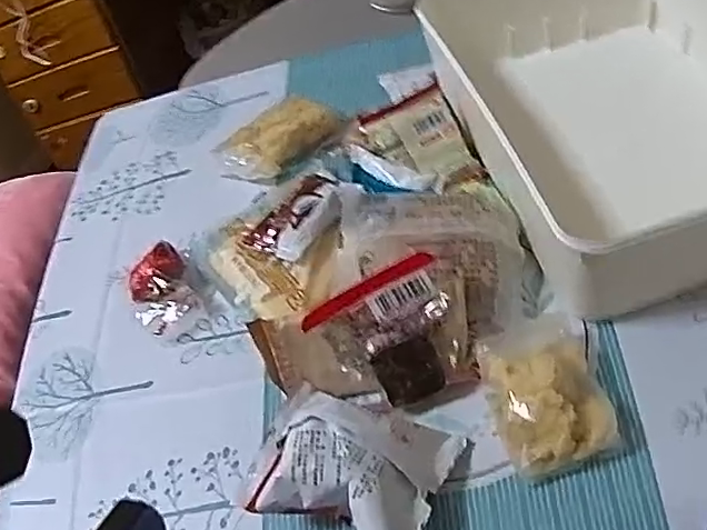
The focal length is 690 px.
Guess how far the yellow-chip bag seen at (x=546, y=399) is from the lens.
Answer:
374 mm.
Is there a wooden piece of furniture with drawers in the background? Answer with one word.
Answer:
Yes
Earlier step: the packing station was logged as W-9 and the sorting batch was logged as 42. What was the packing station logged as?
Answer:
W-9
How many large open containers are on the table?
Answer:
Just one
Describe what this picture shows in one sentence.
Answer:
A pile of mixed packets and wrapped food items lies on a table with a tree-patterned cloth, next to an empty white plastic bin.
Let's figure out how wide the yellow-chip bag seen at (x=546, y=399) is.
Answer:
66 mm.
